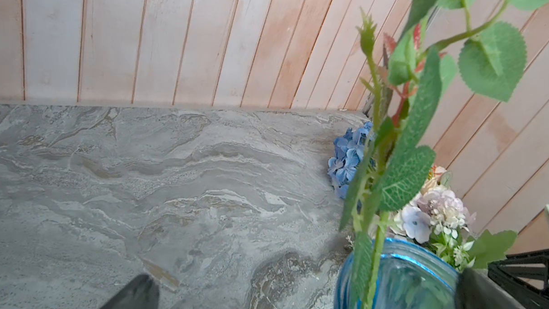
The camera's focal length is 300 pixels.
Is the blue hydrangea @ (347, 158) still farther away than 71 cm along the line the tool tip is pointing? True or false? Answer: False
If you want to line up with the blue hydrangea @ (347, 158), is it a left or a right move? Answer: Right
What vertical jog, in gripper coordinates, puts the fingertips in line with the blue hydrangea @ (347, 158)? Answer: Down: 21.8 cm
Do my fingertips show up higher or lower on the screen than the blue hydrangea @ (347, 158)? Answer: Lower
